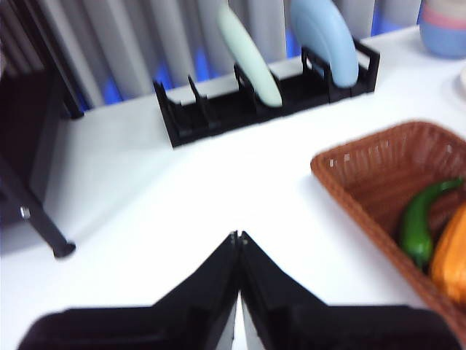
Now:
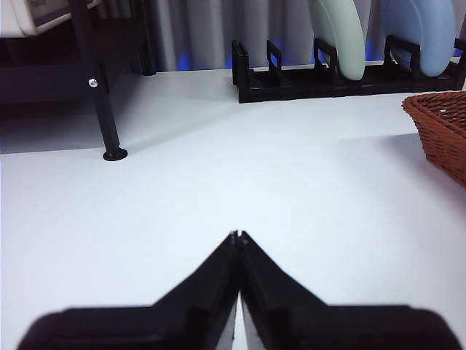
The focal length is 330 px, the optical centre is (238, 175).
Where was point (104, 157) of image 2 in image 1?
[55, 256]
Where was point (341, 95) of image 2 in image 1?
[267, 118]
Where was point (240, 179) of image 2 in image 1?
[183, 256]
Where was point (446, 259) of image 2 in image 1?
hidden
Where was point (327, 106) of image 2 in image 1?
[254, 137]
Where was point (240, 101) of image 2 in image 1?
[173, 145]
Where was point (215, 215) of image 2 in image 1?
hidden
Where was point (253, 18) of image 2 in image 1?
[170, 39]
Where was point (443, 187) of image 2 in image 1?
[350, 232]
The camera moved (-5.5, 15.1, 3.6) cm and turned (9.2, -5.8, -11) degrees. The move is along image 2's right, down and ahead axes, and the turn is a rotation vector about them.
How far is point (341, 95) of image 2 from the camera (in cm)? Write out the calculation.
In image 1: (267, 118)
Lens distortion: small
Without the rotation = (267, 118) rotated by (-9.2, 5.8, 11) degrees = (306, 181)
Shift in y = 181 - 95 = 86 px
Pixels from centre = 181 - 175 = 6 px
Depth = (focal length * move down - pixels from centre * move ahead) / shift = (330 * 15.1 - 6 * 3.6) / 86 = (4983 - 21.6) / 86 = 4961.4 / 86 = 57.7 cm
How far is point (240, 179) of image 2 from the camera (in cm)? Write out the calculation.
In image 1: (183, 256)
Lens distortion: small
Without the rotation = (183, 256) rotated by (-9.2, 5.8, 11) degrees = (195, 304)
Shift in y = 304 - 179 = 125 px
Pixels from centre = 304 - 175 = 129 px
Depth = (focal length * move down - pixels from centre * move ahead) / shift = (330 * 15.1 - 129 * 3.6) / 125 = (4983 - 464.4) / 125 = 4518.6 / 125 = 36.1 cm
